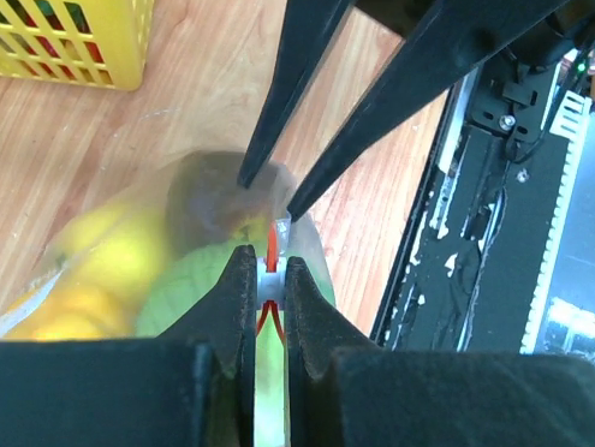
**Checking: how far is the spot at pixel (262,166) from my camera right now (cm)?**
about 14.9 cm

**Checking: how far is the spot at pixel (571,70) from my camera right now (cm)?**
about 46.3 cm

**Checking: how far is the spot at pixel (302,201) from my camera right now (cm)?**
about 15.0 cm

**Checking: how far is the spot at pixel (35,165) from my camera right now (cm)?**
about 36.4 cm

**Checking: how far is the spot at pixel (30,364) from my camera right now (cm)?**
about 3.3 cm

